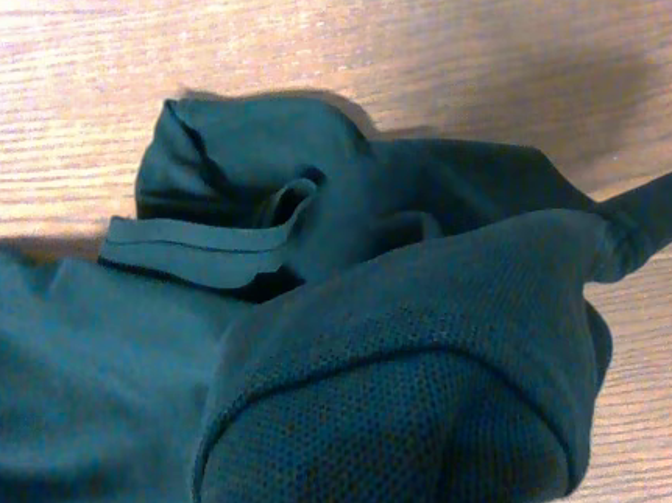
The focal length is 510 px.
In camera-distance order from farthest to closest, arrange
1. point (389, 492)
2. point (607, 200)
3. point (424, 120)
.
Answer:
point (424, 120), point (607, 200), point (389, 492)

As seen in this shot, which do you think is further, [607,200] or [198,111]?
[198,111]

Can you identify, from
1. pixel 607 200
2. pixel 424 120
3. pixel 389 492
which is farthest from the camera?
pixel 424 120

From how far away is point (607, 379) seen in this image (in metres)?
0.271

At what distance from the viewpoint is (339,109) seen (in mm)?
308

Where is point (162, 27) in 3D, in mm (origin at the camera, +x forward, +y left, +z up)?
(332, 109, 144)

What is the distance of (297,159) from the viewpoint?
30.8cm

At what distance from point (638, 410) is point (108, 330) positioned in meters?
0.311

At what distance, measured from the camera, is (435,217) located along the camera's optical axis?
28.3cm

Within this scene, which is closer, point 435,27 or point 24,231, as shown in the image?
point 435,27

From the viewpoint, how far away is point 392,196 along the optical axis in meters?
0.290

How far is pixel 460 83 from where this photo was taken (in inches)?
11.63

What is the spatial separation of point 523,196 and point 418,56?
4.21 inches

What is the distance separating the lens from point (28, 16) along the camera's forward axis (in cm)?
34.9

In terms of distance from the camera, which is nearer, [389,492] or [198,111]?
[389,492]

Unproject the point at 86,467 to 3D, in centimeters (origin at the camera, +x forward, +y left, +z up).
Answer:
(32.0, 14.7, -12.9)

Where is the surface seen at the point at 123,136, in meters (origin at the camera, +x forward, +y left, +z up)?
(0.333, 0.132, 0.073)

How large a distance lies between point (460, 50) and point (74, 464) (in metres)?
0.341

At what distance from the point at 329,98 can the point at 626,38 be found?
0.592ft

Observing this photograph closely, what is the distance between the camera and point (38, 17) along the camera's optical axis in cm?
34.8

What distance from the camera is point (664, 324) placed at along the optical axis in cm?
26.7

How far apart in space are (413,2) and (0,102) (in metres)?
0.274

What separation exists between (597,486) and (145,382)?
269 millimetres
